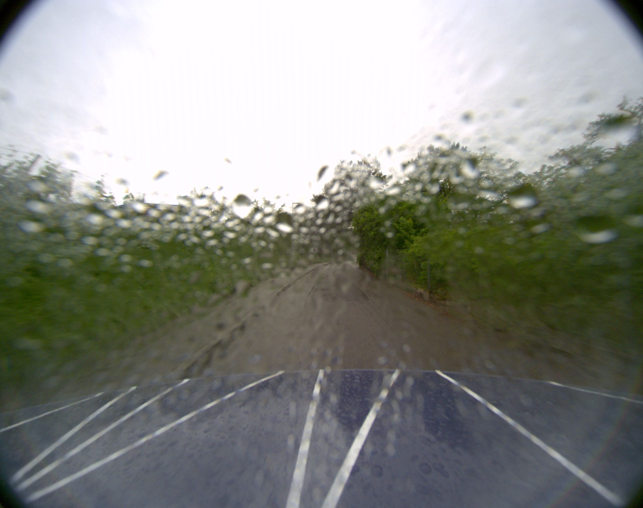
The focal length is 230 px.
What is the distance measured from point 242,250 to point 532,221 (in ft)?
47.2

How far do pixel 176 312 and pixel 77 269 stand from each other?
6.82ft

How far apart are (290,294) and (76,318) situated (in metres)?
6.40

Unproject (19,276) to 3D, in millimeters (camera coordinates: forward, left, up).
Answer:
(3765, 5057, -342)

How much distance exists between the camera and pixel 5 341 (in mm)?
2416

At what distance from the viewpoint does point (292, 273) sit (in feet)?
55.8

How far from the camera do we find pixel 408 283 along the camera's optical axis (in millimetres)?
8691

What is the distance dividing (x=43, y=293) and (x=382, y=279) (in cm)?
1159

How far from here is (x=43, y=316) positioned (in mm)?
3347

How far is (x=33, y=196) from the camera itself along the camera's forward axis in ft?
18.3

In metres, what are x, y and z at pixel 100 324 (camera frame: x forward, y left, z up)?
(3.73, 3.67, -1.11)

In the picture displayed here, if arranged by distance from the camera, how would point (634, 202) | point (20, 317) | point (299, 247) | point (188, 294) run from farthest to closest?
point (299, 247), point (188, 294), point (20, 317), point (634, 202)

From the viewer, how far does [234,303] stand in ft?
23.1

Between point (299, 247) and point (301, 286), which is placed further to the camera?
point (299, 247)

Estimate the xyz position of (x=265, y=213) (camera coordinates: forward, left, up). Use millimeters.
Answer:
(27249, 6923, 5222)

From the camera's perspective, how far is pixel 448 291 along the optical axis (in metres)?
6.67

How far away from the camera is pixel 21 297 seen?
339 cm

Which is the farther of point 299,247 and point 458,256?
point 299,247

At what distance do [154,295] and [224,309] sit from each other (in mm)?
1745

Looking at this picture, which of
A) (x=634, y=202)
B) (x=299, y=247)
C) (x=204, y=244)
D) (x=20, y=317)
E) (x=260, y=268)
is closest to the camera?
(x=634, y=202)

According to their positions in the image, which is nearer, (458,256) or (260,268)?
(458,256)

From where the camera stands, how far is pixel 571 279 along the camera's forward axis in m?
3.22

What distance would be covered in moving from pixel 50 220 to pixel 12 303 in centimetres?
358
